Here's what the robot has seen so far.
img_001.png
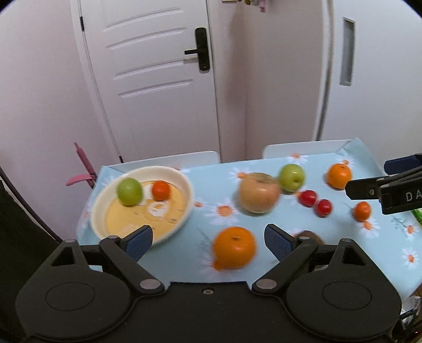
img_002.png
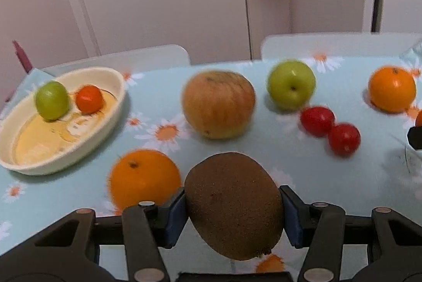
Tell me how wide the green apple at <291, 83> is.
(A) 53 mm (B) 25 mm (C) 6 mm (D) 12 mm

(A) 53 mm

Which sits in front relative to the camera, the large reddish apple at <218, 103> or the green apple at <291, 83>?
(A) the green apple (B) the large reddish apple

(B) the large reddish apple

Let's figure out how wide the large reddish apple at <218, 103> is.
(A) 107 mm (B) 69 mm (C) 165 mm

(B) 69 mm

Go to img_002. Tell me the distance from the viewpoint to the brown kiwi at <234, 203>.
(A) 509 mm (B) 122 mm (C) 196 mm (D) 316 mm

(B) 122 mm

